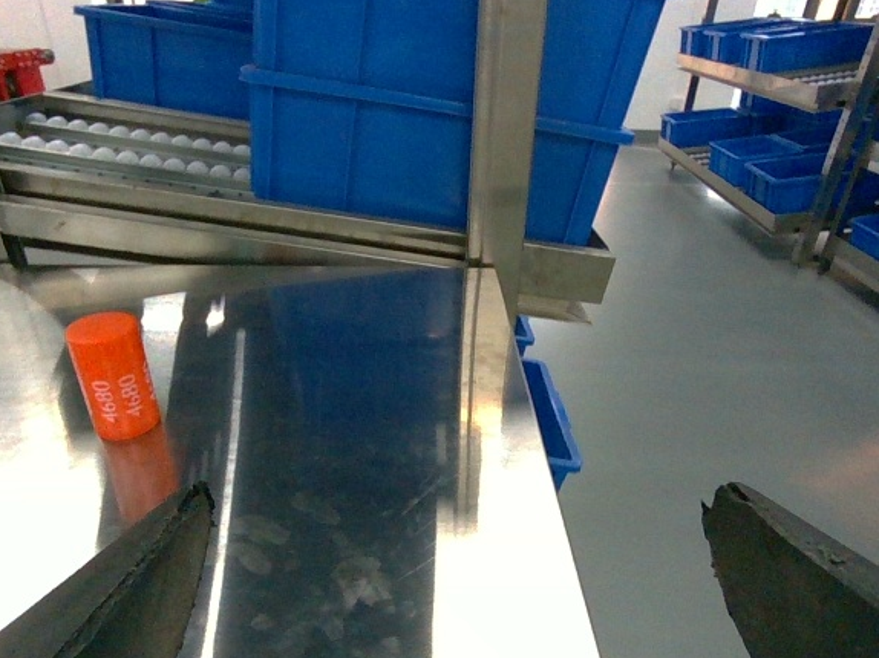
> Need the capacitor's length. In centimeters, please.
9.3 cm
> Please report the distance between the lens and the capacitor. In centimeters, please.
41.9 cm
